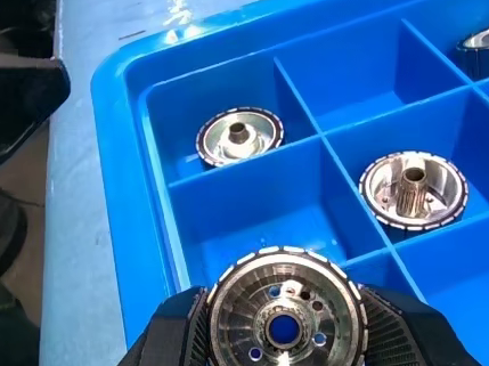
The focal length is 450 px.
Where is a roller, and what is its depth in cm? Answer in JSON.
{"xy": [288, 331], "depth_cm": 9.8}
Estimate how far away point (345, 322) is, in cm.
9.6
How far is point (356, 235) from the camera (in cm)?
15.2
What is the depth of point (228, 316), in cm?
9.9
